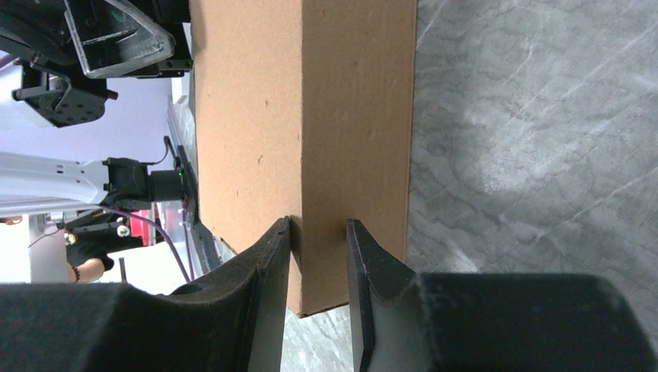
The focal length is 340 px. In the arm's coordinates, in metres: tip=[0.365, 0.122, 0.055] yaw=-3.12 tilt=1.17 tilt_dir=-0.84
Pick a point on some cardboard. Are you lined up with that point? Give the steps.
Cardboard: at (305, 62)
Going straight down, the gripper lands at: (401, 215)
Offset right in the picture ≈ 0.010 m (as if seen from straight overhead; perspective puts the point's pixel left of the landing spot)
Offset up in the picture ≈ 0.066 m
Picture right, in the arm's axes = (cos(yaw), sin(yaw)) = (cos(-3.12), sin(-3.12)) = (-1.000, -0.022)
Picture up, in the arm's axes = (-sin(yaw), cos(yaw)) = (0.022, -1.000)
Move = offset right * picture right + offset up * picture up = 0.010 * (-1.000, -0.022) + 0.066 * (0.022, -1.000) = (-0.009, -0.066) m
Target = tip + move = (0.365, 0.122) + (-0.009, -0.066) = (0.356, 0.056) m
Length of the move = sqrt((-0.009)^2 + (-0.066)^2) = 0.067 m
Lined up (within 0.02 m)? 0.067 >= 0.02, so no
